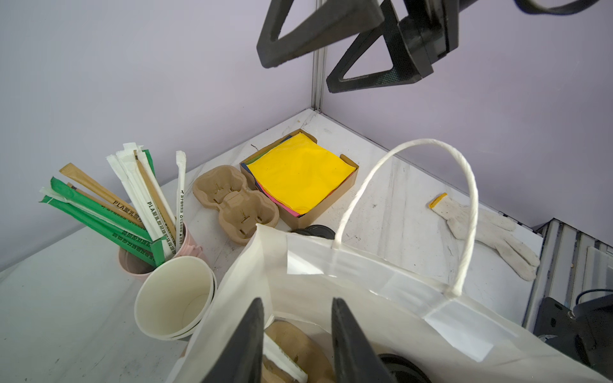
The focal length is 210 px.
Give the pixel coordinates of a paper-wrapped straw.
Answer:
[285, 359]

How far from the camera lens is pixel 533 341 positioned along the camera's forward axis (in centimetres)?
11.9

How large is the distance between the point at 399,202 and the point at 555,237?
32.8 cm

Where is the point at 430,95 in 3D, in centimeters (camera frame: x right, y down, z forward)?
(32.9, -22.3, 55.0)

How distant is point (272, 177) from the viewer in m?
0.495

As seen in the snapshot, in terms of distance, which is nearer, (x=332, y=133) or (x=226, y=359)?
(x=226, y=359)

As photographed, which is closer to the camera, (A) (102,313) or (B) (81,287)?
(A) (102,313)

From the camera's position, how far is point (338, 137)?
0.683 meters

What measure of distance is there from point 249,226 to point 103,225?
23.0cm

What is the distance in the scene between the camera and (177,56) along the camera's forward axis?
452mm

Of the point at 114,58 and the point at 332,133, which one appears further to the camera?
the point at 332,133

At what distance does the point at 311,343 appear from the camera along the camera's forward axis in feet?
1.022

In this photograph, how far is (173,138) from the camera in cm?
53.2

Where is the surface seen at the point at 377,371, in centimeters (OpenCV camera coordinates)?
(2.1, 4.8, 6.0)

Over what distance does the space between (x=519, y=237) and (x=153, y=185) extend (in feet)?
2.333

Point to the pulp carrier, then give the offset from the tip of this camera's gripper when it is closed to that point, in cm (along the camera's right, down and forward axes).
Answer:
(305, 347), offset (0.6, 16.2, 21.2)

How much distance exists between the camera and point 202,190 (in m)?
0.467

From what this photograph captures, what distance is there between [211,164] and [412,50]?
0.554m

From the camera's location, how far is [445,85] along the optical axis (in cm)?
51.6
